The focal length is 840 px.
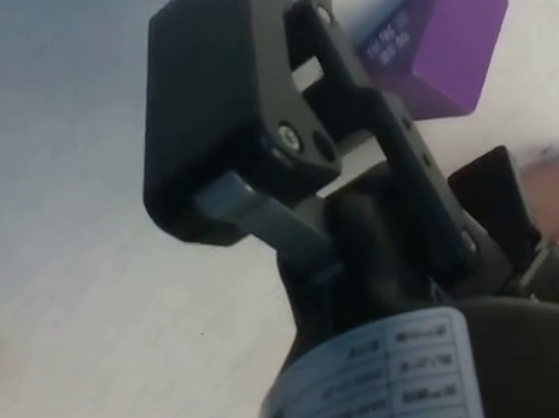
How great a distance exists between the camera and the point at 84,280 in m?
0.318

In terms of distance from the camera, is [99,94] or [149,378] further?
[149,378]

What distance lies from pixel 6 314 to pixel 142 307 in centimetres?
5.1

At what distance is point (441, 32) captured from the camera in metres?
0.250

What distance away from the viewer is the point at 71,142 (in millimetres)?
276

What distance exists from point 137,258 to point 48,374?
73 millimetres

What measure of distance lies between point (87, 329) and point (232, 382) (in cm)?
7.3

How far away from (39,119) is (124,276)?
0.252 ft

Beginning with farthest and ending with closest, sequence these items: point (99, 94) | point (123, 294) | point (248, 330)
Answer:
point (248, 330), point (123, 294), point (99, 94)

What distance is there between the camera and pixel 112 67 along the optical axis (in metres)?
0.261

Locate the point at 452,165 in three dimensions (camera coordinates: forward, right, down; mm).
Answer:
(311, 63, -16)

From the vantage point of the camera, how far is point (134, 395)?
36.8cm

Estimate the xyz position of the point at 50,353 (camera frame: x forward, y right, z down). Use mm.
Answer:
(341, -91, 58)

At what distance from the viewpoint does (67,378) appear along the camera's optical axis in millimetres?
353

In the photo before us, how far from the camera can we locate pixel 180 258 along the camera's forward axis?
1.046ft

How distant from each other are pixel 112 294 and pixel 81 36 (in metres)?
0.112

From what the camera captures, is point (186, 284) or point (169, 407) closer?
point (186, 284)

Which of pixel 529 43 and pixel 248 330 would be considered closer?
pixel 529 43

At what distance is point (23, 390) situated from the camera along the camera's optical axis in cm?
35.3

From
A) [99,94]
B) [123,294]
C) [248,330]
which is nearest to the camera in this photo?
[99,94]

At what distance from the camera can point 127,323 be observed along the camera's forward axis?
0.337m

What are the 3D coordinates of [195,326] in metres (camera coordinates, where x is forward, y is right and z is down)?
(0.345, -0.034, 0.048)

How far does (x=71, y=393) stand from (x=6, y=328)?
49 millimetres
